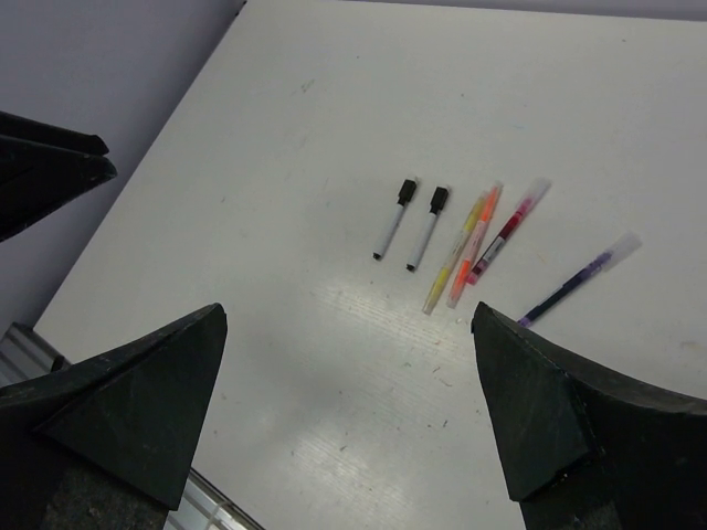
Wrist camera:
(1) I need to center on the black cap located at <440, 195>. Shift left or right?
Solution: right
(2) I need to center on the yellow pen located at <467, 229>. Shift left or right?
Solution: right
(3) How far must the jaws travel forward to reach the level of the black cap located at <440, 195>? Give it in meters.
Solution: about 0.300 meters
